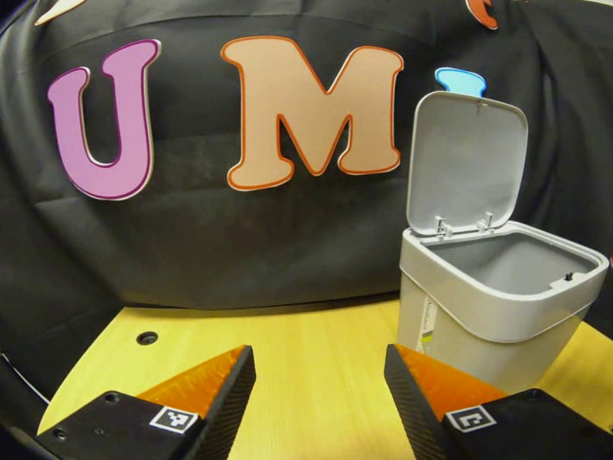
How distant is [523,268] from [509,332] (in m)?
0.208

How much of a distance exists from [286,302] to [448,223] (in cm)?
38.1

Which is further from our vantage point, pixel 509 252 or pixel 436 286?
pixel 509 252

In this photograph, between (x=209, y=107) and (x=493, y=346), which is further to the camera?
(x=209, y=107)

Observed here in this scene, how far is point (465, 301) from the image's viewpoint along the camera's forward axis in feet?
0.586

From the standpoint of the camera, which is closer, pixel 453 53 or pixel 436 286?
pixel 436 286

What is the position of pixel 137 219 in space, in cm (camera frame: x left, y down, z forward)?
(31.3, -2.3, 44.4)

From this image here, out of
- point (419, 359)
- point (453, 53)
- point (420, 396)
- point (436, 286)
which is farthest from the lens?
point (453, 53)

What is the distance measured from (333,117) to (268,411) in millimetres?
548

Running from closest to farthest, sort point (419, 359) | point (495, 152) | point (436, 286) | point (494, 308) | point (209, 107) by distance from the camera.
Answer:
point (419, 359), point (494, 308), point (436, 286), point (495, 152), point (209, 107)

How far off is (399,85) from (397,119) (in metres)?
0.084

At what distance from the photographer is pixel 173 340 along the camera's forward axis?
1.583ft

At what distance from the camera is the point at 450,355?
200 millimetres

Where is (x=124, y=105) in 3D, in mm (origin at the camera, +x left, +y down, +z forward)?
(290, -223, 325)

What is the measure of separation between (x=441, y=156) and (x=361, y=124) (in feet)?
0.762

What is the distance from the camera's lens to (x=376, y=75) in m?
0.432

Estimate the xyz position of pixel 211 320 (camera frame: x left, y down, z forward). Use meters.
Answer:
(0.212, 0.225, 0.561)

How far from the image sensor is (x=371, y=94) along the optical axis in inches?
17.47

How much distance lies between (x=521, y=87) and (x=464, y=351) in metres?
0.792

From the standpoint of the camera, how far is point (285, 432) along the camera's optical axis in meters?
0.282

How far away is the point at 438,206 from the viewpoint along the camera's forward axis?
297 mm

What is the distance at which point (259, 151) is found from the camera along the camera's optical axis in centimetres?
43.6

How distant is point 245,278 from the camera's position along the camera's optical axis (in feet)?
1.738
